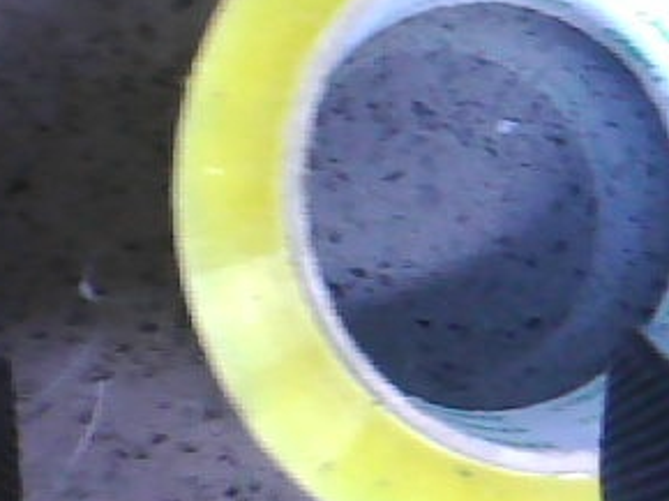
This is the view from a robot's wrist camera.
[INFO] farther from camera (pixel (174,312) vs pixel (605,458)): Pixel (174,312)
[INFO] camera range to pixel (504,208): 0.211 m
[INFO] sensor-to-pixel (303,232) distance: 0.157 m
